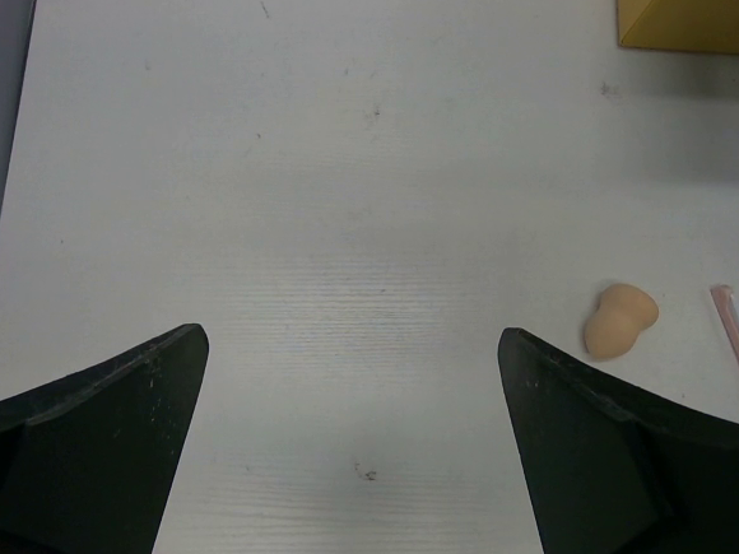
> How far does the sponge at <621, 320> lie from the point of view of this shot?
336 millimetres.
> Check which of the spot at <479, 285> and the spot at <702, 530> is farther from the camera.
The spot at <479, 285>.
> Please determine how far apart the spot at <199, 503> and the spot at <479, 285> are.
248 millimetres.
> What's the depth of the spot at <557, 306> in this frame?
366 millimetres.
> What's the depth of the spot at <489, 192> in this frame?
383 millimetres.
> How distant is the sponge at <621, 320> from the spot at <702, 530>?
304 millimetres.
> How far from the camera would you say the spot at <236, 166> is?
384 millimetres.
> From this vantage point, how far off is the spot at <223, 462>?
340 millimetres.
